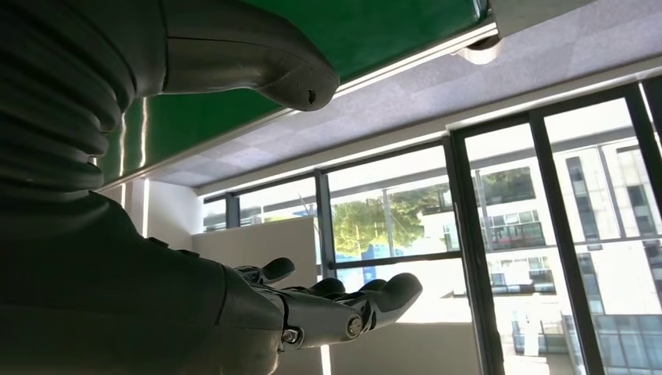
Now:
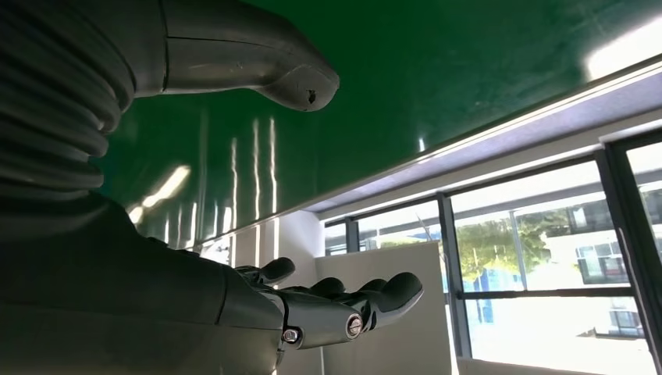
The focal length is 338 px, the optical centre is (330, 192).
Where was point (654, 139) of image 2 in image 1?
[484, 130]
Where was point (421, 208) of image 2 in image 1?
[301, 185]
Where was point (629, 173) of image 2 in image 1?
[466, 159]
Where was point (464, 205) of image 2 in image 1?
[339, 182]
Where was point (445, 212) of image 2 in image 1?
[321, 189]
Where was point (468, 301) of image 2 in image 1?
[338, 271]
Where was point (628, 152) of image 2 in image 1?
[465, 140]
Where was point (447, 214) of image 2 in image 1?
[323, 190]
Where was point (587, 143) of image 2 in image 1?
[437, 129]
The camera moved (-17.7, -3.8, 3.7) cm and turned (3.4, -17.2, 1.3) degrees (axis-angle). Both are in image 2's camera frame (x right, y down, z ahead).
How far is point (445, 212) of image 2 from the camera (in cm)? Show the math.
In image 1: (321, 189)
Lens distortion: small
Without the rotation = (321, 189) rotated by (-3.4, 17.2, -1.3) degrees = (425, 209)
Disparity in x = 425 − 445 = -20 px
Pixels from centre = 425 − 330 = 95 px
Depth = (focal length × move right − pixels from centre × move ahead) ÷ disparity = (338 × (-17.7) − 95 × 3.7) ÷ (-20) = (-5982.6 − 351.5) ÷ (-20) = -6334.1 ÷ (-20) = 316.7 cm
